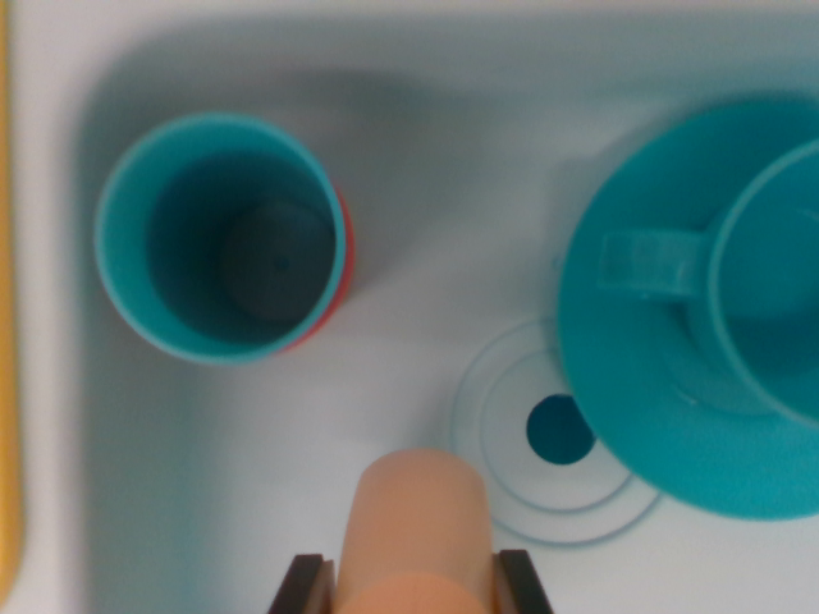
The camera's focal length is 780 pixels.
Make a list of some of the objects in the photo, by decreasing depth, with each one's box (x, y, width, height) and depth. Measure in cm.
1. white sink: [3, 0, 816, 614], 19.7 cm
2. teal cup: [596, 141, 223, 285], 19.4 cm
3. teal saucer: [558, 98, 261, 421], 19.1 cm
4. teal cup: [95, 114, 258, 249], 18.0 cm
5. yellow plastic object: [0, 1, 23, 603], 13.5 cm

